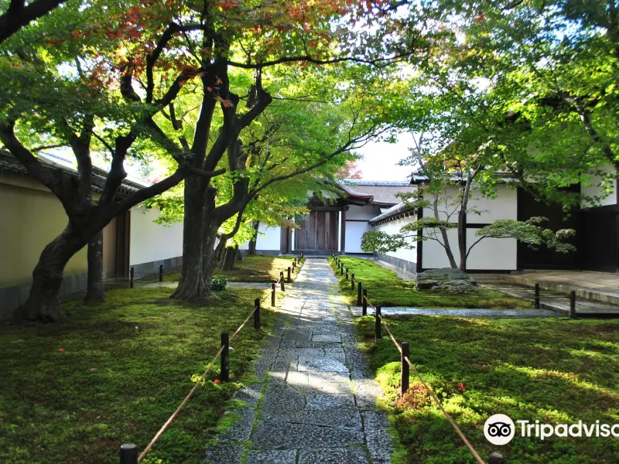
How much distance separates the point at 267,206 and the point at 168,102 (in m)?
9.46

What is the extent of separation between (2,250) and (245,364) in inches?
273

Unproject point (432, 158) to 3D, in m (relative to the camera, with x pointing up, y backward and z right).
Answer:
(2.13, -13.13, 3.54)

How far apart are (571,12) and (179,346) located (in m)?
7.30

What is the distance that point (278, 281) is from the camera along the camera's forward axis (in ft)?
52.4

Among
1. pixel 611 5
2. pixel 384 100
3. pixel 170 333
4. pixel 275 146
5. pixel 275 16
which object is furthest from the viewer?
pixel 275 146

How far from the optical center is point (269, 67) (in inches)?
439

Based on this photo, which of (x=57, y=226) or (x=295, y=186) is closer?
(x=57, y=226)

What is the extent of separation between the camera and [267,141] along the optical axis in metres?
14.5

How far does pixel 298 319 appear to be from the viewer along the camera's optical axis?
10351mm

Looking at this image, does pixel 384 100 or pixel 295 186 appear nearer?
pixel 384 100

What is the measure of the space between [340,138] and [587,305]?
26.1ft

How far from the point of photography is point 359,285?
39.5 feet

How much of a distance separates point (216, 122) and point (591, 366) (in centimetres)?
1166

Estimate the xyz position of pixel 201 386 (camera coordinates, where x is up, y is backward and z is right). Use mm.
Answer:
(-1837, -5418, -1285)

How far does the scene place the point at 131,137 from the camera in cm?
883

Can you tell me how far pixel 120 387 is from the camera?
17.5ft

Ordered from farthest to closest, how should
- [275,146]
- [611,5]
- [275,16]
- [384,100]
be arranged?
[275,146]
[384,100]
[275,16]
[611,5]

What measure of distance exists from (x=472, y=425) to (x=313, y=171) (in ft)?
42.5

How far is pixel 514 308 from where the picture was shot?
11.4 meters

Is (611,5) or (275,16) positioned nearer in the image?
(611,5)

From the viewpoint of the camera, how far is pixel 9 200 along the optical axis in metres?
10.2

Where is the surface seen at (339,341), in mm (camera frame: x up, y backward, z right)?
(-2003, -8328, 544)
